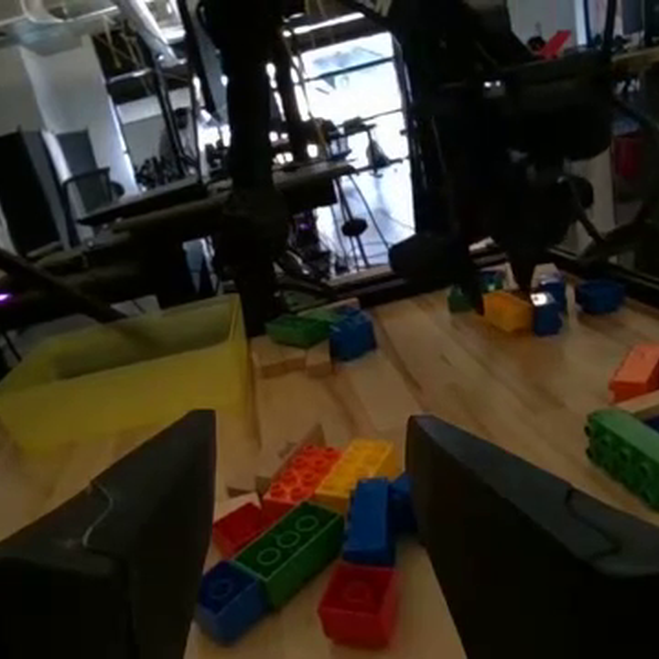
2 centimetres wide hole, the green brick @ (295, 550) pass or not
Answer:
No
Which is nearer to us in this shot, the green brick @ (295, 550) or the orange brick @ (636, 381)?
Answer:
green brick
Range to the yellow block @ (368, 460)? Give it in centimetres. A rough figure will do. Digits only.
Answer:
40
